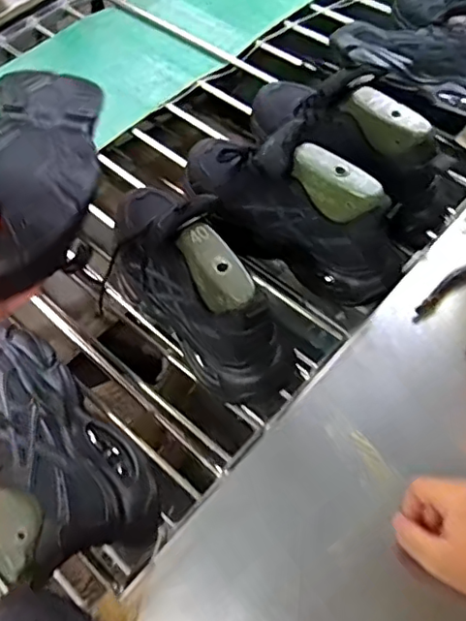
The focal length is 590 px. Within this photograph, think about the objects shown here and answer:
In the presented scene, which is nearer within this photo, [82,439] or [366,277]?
[82,439]

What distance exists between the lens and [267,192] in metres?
0.653

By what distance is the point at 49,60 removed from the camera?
1014 mm

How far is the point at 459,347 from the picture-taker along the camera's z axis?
63.2 centimetres

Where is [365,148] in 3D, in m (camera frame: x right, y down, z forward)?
(0.158, -0.193, 0.699)

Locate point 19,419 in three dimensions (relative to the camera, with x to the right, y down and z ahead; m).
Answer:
(-0.201, 0.102, 0.550)

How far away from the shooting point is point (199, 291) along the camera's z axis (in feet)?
1.924

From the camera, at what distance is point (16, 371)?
57.8cm

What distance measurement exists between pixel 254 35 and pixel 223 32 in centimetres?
6.0

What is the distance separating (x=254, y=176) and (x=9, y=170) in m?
0.297

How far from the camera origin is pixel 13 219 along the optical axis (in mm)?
419

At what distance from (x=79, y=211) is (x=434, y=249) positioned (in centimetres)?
44.8

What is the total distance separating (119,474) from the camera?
0.541 meters

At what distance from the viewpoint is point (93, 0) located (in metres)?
1.117

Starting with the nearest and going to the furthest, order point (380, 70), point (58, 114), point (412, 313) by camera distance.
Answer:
point (58, 114) < point (412, 313) < point (380, 70)

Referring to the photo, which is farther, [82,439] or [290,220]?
[290,220]

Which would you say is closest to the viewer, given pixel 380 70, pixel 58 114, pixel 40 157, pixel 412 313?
pixel 40 157

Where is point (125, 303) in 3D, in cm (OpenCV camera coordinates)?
(-13.1, -0.8, 71.0)

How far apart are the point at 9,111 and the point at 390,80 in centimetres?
54.8

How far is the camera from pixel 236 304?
53.7 cm

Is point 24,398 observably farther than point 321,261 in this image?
No

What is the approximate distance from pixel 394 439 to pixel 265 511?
149mm

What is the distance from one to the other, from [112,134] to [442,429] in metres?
0.622
